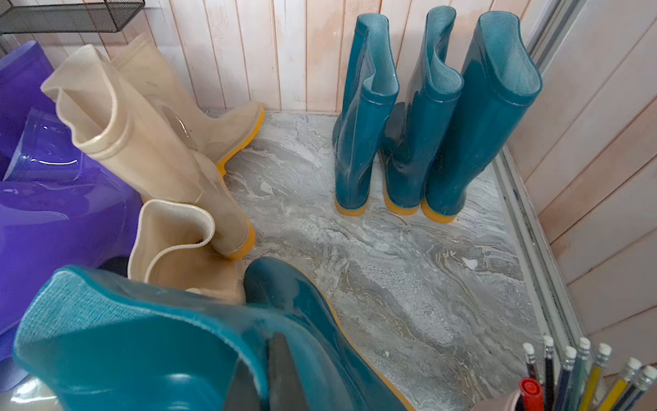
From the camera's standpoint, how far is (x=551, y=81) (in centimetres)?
62.1

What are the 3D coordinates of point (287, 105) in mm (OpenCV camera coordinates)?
(-105, -235, 759)

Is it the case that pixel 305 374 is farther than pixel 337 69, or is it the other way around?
pixel 337 69

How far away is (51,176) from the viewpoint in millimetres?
407

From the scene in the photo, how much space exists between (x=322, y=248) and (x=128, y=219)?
12.19 inches

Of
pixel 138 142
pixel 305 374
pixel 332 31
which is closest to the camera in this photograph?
pixel 305 374

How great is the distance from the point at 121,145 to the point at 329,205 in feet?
1.328

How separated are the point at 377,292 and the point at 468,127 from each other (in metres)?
0.256

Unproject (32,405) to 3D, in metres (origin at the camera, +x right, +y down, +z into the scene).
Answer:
(-0.327, 0.209, 0.309)

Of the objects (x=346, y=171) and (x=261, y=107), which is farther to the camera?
(x=261, y=107)

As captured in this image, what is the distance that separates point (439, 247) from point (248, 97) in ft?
1.731

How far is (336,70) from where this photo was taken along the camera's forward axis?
2.250ft

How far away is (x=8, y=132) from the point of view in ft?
1.277

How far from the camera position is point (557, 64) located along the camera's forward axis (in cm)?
60.7

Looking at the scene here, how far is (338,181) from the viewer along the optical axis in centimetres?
54.7

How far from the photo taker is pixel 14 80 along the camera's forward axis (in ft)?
1.251

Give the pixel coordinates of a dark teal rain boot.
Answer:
(151, 359)

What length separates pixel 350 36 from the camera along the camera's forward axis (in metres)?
0.630
